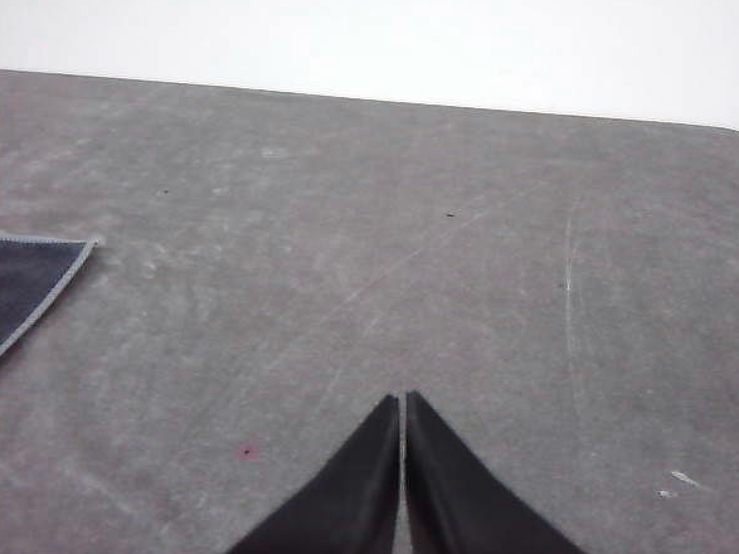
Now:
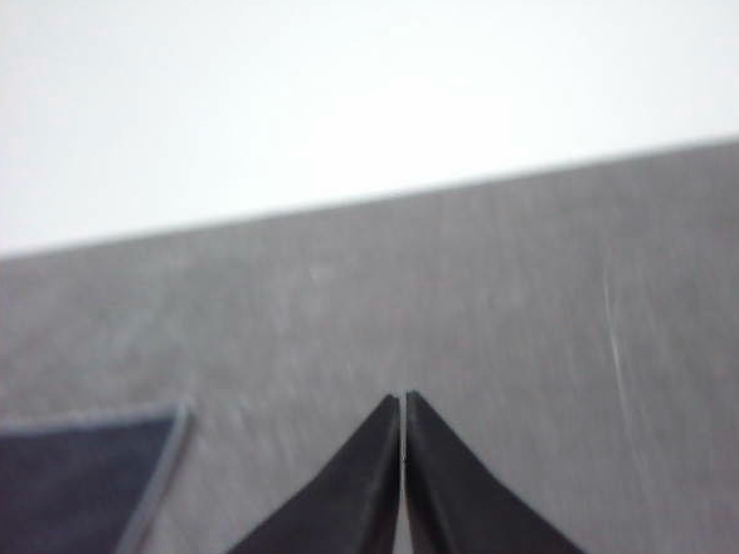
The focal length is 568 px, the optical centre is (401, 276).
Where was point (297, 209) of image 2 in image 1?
[259, 89]
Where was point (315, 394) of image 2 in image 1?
[244, 261]
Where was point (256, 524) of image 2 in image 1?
[151, 370]
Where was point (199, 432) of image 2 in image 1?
[102, 271]
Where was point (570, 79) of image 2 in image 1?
[575, 21]
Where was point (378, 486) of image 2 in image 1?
on the gripper
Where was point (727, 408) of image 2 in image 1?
[670, 351]
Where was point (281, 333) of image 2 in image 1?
[217, 197]
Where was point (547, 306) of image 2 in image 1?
[506, 230]
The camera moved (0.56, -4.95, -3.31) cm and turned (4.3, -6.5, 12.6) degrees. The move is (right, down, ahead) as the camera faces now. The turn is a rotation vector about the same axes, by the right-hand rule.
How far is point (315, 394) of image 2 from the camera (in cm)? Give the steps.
In image 1: (244, 261)
Lens distortion: small
Without the rotation = (244, 261) rotated by (-4.3, 6.5, -12.6) degrees = (316, 330)
Disparity in y = 330 - 394 = -64 px
Pixels from centre = 330 - 276 = 54 px
Depth = (focal length * move down - pixels from centre * move ahead) / disparity = (568 * (-4.95) - 54 * (-3.31)) / (-64) = (-2811.6 - (-178.74)) / (-64) = -2632.86 / (-64) = 41.1 cm
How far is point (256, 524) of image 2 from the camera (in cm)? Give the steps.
In image 1: (151, 370)
Lens distortion: small
Without the rotation = (151, 370) rotated by (-4.3, 6.5, -12.6) degrees = (250, 454)
Disparity in y = 454 - 524 = -70 px
Pixels from centre = 454 - 276 = 178 px
Depth = (focal length * move down - pixels from centre * move ahead) / disparity = (568 * (-4.95) - 178 * (-3.31)) / (-70) = (-2811.6 - (-589.18)) / (-70) = -2222.42 / (-70) = 31.7 cm
